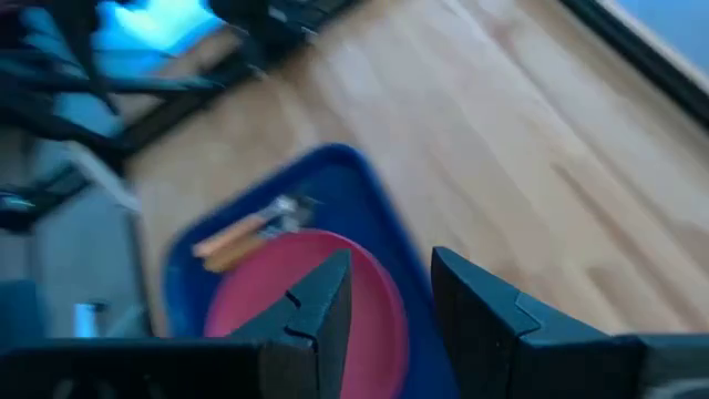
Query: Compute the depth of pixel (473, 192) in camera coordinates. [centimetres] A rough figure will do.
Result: Depth: 44 centimetres.
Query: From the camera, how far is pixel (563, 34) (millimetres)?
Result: Close to 464 millimetres.
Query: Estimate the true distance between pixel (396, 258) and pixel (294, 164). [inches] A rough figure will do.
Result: 8 inches or so.
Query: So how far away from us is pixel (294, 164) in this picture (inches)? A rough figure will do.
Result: Approximately 20 inches.
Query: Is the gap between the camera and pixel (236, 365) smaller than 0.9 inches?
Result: no
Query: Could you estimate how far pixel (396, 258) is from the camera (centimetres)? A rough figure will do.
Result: 45 centimetres.
